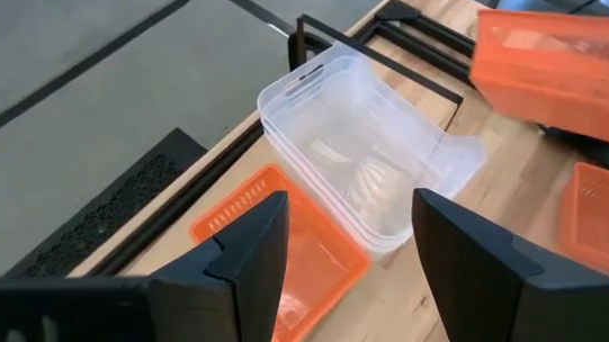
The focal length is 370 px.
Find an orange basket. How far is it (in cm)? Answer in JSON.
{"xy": [572, 72], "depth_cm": 26.1}
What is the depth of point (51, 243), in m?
0.743
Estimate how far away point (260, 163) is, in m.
0.477
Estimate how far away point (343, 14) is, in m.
1.915
